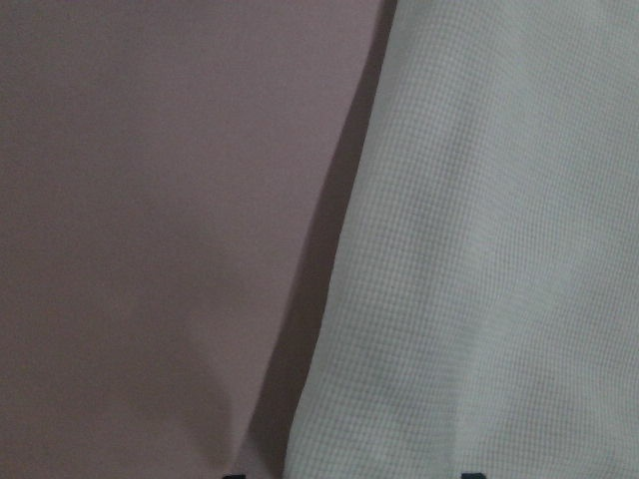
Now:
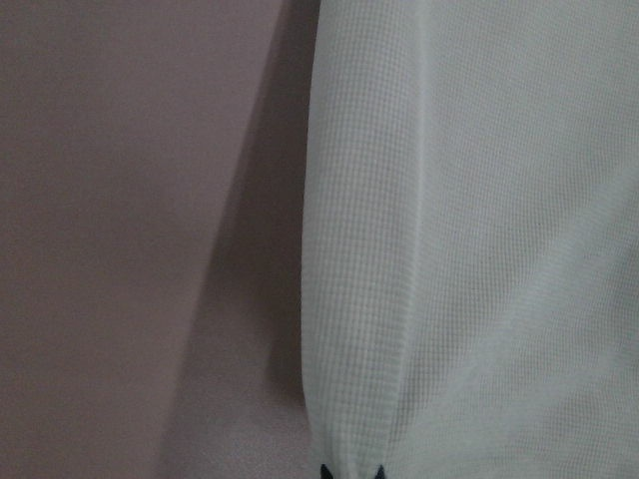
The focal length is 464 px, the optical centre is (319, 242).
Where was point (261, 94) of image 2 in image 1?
[338, 130]
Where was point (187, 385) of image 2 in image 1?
out of view
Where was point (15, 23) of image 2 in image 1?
[59, 52]
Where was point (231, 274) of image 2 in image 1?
[303, 344]
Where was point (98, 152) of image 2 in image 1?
[151, 201]
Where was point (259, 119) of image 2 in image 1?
[336, 159]
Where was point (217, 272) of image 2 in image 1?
[287, 342]
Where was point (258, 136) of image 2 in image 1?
[335, 179]
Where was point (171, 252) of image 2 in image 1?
[234, 319]
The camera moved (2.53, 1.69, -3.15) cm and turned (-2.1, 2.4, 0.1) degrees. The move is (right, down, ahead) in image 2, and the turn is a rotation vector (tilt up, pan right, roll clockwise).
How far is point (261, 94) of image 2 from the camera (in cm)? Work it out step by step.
In image 1: (338, 130)
Lens distortion: small
Corrected for the turn = (338, 130) rotated by (2.1, -2.4, -0.1) degrees = (318, 112)
Shift in x = 318 − 261 = 57 px
Pixels from centre = 318 − 319 = -1 px
Depth = (focal length × move right − pixels from centre × move ahead) / shift = (464 × 2.53 − (-1) × (-3.15)) / 57 = (1173.92 − 3.15) / 57 = 1170.77 / 57 = 20.5 cm
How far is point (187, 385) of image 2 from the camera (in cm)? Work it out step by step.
In image 1: out of view, so can't triangulate
Depth ≈ 19.4 cm
